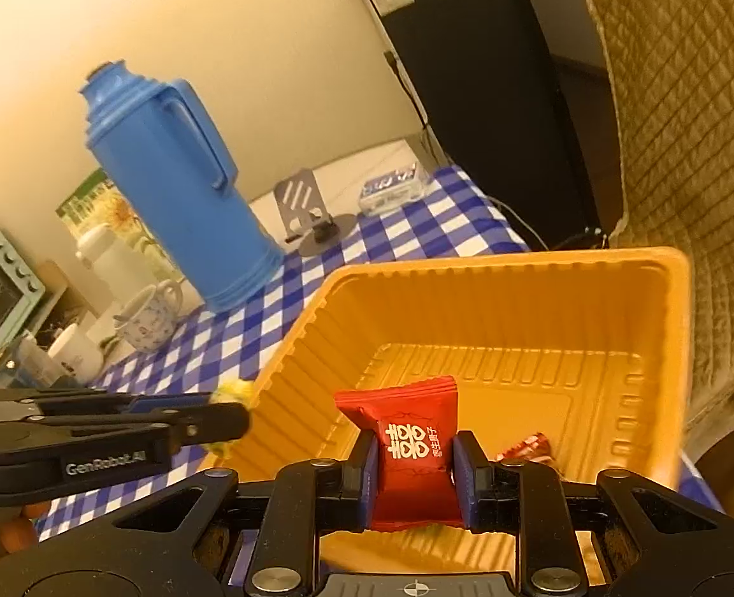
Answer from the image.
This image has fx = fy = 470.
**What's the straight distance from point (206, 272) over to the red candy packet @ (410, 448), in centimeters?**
51.4

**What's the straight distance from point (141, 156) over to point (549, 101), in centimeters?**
79.1

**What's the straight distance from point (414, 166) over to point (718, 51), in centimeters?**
43.8

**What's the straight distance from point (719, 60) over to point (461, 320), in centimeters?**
50.4

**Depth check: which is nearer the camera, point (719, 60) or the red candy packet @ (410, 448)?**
red candy packet @ (410, 448)

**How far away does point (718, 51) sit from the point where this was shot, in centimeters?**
42.2

